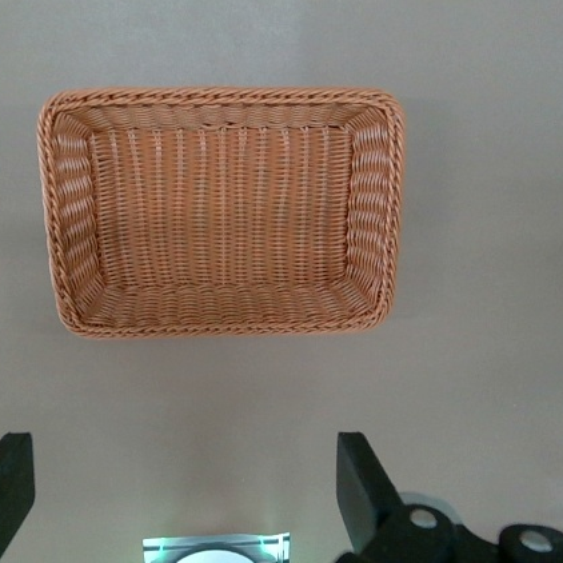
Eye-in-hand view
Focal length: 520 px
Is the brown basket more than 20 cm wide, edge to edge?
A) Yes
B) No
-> A) Yes
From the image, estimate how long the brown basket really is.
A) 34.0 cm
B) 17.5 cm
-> A) 34.0 cm
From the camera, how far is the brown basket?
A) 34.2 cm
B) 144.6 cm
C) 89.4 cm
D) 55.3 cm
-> D) 55.3 cm
